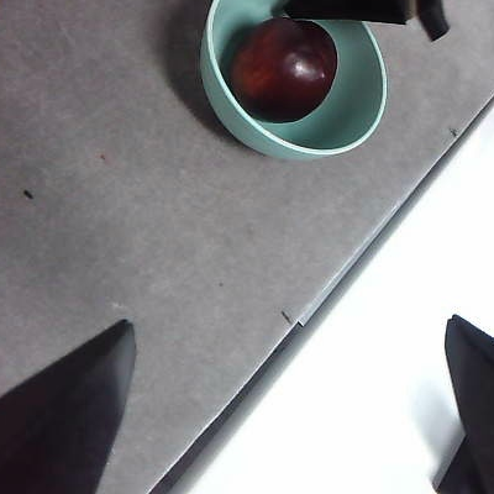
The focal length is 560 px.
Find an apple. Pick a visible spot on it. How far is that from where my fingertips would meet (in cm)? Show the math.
Where the fingertips would meet: at (296, 333), depth ~ 12.3 cm
Apple: at (284, 67), depth ~ 31.7 cm
Forward = object depth - fingertip depth = 31.7 - 12.3 = 19.4 cm
Right of the fingertips ~ -0.5 cm
Down from the fingertips ~ -10.4 cm
Straight-line distance = sqrt(forward**2 + right**2 + down**2) = sqrt(19.4**2 + (-0.5)**2 + (-10.4)**2) = 22.0 cm
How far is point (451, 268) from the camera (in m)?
0.417
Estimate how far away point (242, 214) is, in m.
0.344
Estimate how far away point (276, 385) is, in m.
0.325
